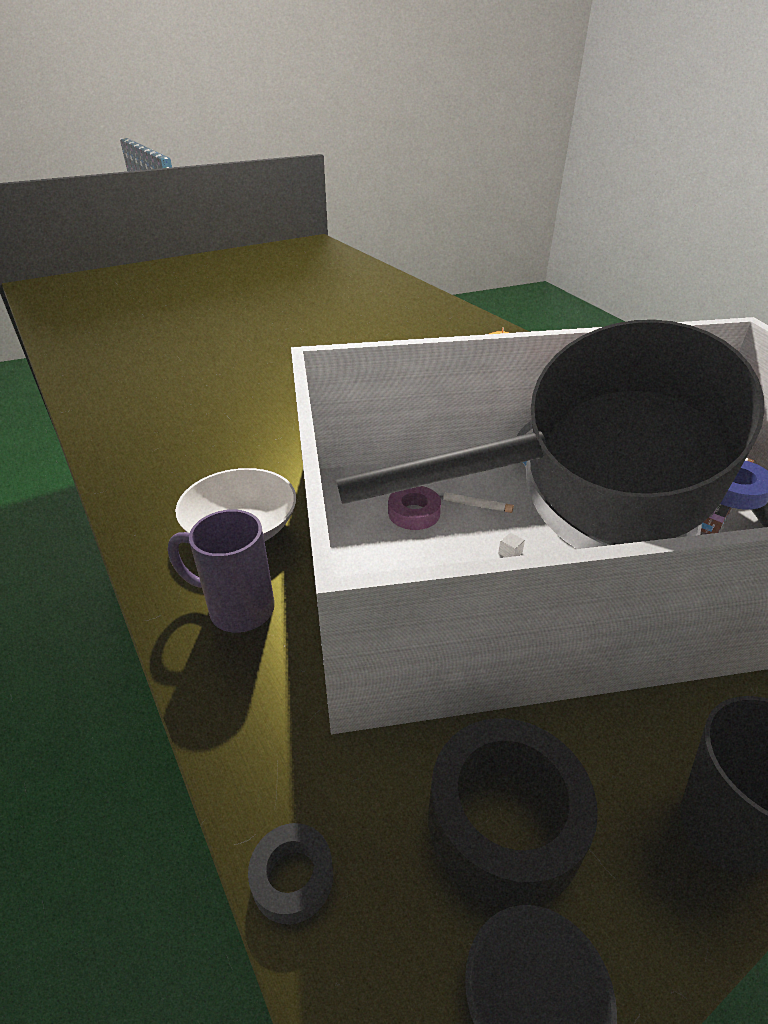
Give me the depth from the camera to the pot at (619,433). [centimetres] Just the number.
56.2
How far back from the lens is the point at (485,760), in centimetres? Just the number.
45.3
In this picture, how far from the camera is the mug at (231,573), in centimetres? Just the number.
53.0
